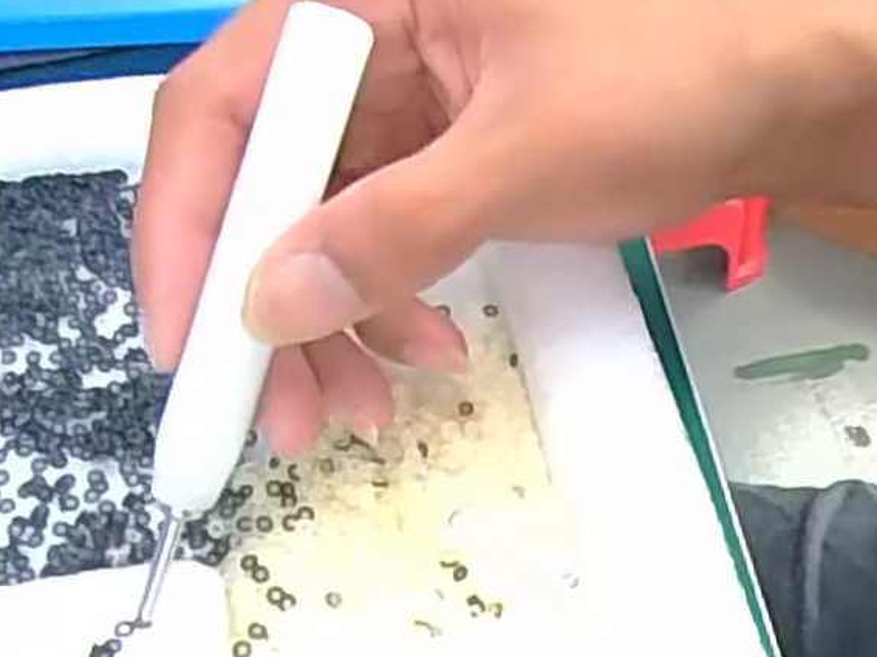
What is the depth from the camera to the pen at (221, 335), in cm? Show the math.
Edge pixels: (337, 9), (141, 627)
Physical span across the view ≈ 11.9 cm
Span in pixels = √((337 − 141)² + (627 − 9)²) = 648 px
Focal length ≈ 1120 px
Depth = focal length × physical span ÷ span in pixels = 1120 × 11.9 ÷ 648 = 20.6 cm
